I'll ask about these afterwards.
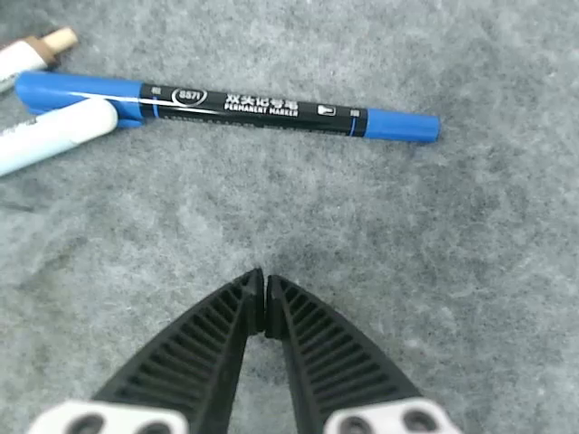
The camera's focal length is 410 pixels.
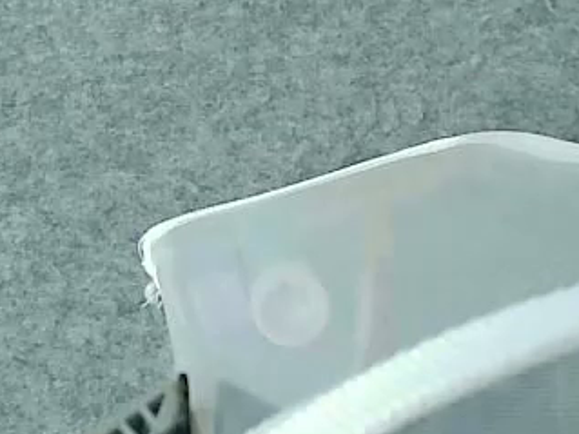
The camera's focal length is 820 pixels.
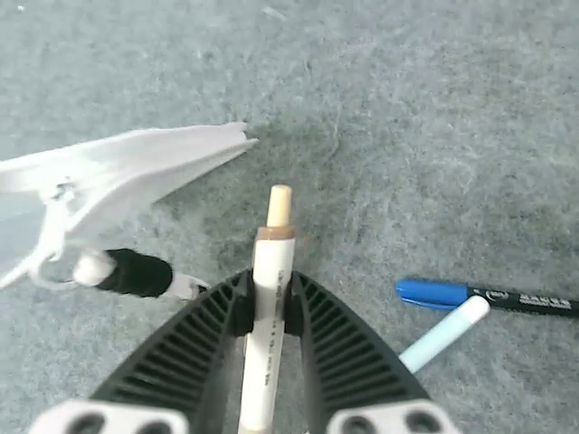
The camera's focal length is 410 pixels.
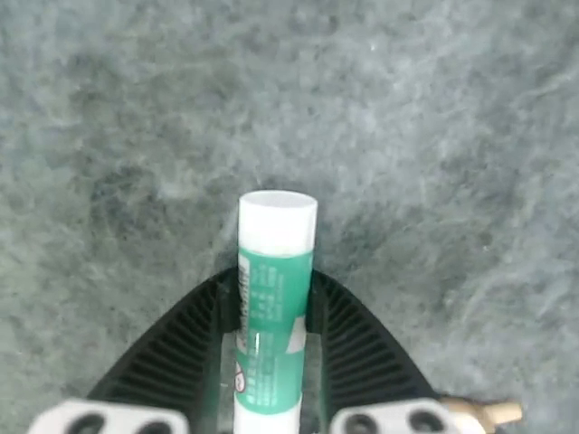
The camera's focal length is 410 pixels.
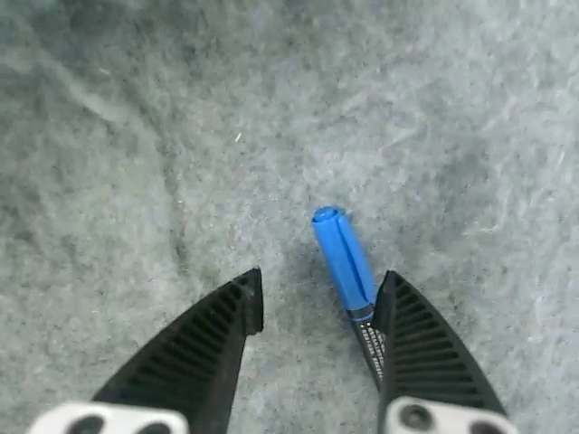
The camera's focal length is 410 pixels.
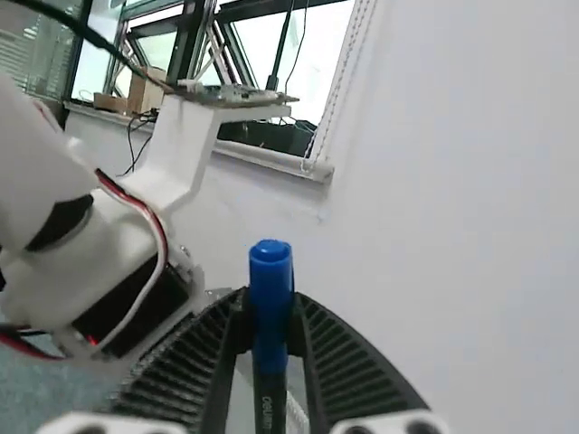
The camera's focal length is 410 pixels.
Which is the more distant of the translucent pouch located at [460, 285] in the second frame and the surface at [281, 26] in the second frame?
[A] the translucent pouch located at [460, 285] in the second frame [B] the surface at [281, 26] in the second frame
B
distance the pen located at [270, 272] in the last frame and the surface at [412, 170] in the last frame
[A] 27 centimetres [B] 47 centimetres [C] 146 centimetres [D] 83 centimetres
B
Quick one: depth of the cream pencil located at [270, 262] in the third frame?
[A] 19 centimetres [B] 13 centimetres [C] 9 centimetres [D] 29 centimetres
B
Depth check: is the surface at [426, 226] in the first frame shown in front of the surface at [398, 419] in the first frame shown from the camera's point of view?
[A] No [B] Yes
A
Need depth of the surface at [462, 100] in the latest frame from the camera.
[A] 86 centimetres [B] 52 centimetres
B
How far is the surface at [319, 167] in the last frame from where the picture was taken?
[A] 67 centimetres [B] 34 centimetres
A
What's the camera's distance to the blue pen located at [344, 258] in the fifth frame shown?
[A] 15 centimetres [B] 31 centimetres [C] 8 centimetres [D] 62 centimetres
A
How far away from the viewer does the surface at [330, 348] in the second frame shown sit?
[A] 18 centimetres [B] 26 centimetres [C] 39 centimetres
B
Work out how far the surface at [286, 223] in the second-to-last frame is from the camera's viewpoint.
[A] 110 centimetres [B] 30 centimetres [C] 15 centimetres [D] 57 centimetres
C
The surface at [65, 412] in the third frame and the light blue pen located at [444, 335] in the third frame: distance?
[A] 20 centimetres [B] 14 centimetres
A
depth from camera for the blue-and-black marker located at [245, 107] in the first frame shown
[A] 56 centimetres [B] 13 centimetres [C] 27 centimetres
B
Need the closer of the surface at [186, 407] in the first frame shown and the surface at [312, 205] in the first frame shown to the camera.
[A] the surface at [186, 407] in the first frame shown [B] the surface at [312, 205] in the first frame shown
A
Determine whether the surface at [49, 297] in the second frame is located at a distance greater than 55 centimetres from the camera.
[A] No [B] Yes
A
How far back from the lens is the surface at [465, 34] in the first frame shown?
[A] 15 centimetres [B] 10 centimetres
A
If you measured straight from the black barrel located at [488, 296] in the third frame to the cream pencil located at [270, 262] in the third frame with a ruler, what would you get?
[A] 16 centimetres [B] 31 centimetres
A
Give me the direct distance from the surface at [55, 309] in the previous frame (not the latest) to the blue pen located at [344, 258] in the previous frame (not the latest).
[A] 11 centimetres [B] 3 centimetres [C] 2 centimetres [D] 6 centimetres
A
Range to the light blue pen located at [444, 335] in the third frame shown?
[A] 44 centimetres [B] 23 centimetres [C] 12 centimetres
B
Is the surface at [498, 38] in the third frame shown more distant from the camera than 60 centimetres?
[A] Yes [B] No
B
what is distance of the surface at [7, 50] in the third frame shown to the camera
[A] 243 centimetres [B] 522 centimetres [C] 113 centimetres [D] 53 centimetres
D
